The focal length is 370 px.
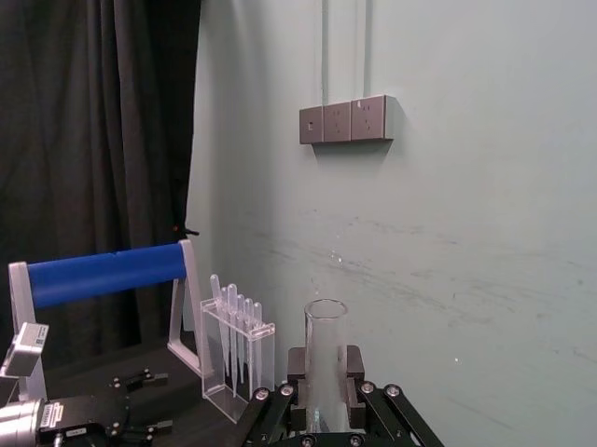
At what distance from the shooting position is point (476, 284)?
67.3cm

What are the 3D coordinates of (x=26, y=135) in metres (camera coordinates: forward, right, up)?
(1.085, -0.821, 0.281)

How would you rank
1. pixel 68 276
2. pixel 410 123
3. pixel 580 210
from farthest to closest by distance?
pixel 410 123
pixel 68 276
pixel 580 210

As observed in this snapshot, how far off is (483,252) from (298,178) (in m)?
0.52

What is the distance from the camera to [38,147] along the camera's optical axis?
1097 millimetres

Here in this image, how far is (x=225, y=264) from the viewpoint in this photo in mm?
1388

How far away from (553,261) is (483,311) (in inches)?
5.93

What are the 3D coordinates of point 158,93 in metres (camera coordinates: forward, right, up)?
(1.019, -0.402, 0.380)

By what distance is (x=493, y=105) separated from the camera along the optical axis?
0.62m

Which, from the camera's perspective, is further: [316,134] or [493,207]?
[316,134]

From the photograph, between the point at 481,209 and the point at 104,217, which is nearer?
the point at 481,209

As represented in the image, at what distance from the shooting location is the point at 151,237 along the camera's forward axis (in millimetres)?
988

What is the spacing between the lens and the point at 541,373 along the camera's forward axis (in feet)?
1.98

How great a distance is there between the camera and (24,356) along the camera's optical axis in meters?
0.37

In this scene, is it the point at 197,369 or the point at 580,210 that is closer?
the point at 580,210

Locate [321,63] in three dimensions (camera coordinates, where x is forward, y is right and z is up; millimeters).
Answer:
(897, 47, 407)

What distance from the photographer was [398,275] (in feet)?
2.63

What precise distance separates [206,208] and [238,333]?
0.92 meters

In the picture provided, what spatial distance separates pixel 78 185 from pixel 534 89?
1.17 m

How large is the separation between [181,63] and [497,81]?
100.7cm

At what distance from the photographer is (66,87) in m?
1.09

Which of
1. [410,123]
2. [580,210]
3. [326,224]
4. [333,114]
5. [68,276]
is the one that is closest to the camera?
[580,210]

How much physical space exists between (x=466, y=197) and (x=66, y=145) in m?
1.11
